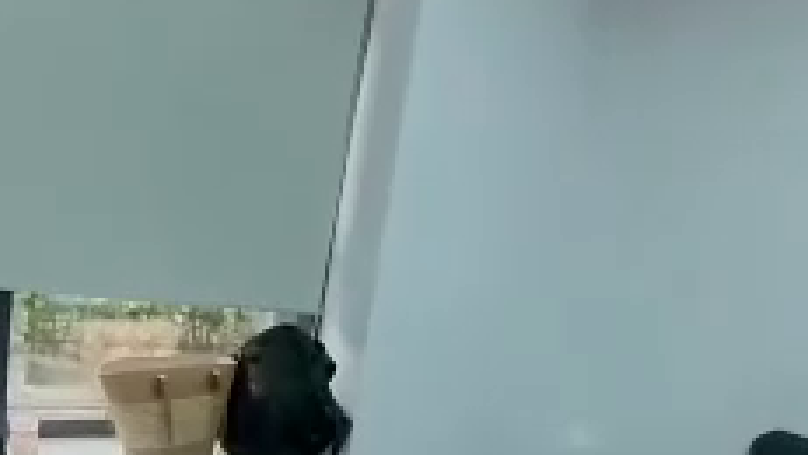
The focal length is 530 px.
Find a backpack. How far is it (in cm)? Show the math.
Pixel: (278, 425)
Edge pixels: (233, 394), (346, 419)
Size in pixels = sqrt((346 - 233)^2 + (419 - 394)^2) = 116 px
True size: about 31.1 cm
Depth = focal length * true size / size in pixels = 530 * 31.1 / 116 = 142.1 cm
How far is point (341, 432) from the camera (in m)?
1.493
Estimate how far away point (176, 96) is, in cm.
130.9
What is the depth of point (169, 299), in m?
1.385
